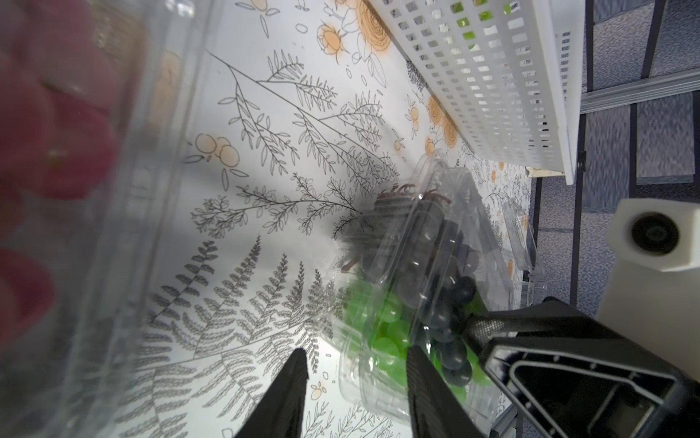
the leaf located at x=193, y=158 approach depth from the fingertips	44 millimeters
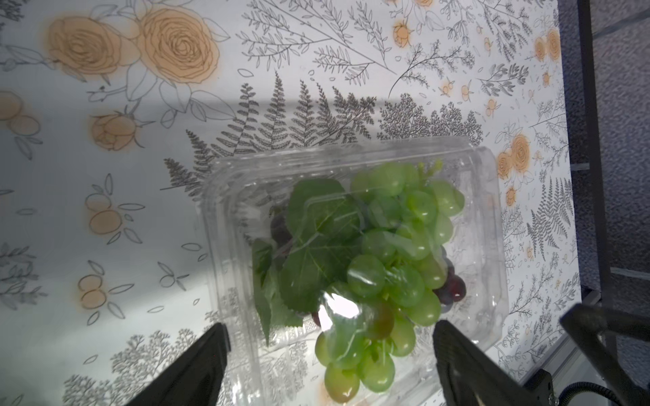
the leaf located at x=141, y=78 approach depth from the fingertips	76 millimeters
